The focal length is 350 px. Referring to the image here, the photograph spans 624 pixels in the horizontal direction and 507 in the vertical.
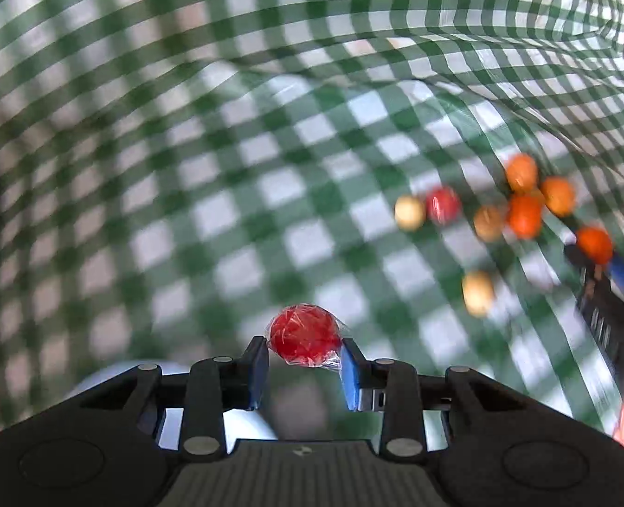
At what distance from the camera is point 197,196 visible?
29.3 centimetres

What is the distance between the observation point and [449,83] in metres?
0.353

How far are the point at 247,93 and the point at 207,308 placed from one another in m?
0.230

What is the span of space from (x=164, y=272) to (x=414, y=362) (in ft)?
0.681

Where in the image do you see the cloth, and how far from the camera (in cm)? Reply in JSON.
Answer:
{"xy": [221, 212], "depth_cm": 28.7}

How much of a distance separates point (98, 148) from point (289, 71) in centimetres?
23.6

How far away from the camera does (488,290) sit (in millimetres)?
243

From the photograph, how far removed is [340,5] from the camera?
0.363m

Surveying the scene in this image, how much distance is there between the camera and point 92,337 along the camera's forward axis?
0.237 metres

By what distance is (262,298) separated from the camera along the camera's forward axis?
0.258 meters

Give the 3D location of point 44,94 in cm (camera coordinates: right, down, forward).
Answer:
(-31.7, -19.3, 28.5)

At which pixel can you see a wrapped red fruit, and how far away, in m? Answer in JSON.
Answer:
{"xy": [305, 334], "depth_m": 0.135}

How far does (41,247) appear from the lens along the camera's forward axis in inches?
10.76

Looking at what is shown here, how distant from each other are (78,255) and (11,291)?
0.097m

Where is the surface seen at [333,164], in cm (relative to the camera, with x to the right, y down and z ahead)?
(2.0, -8.1, 30.7)

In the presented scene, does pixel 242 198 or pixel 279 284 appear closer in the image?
pixel 279 284

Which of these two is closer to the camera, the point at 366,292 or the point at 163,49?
the point at 366,292

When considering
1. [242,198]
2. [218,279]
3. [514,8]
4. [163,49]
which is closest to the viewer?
[218,279]

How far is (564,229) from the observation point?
0.271m
